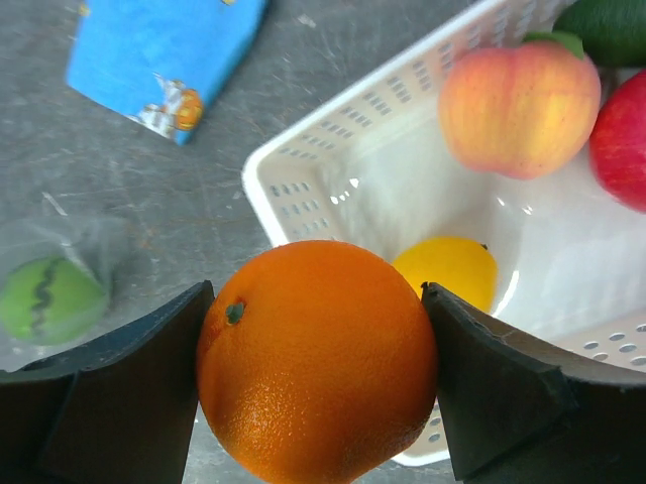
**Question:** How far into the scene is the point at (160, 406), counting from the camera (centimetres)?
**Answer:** 9.9 cm.

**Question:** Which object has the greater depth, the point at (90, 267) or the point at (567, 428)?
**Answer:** The point at (90, 267).

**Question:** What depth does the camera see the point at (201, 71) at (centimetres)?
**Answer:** 31.2 cm.

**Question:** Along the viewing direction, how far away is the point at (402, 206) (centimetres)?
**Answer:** 29.0 cm.

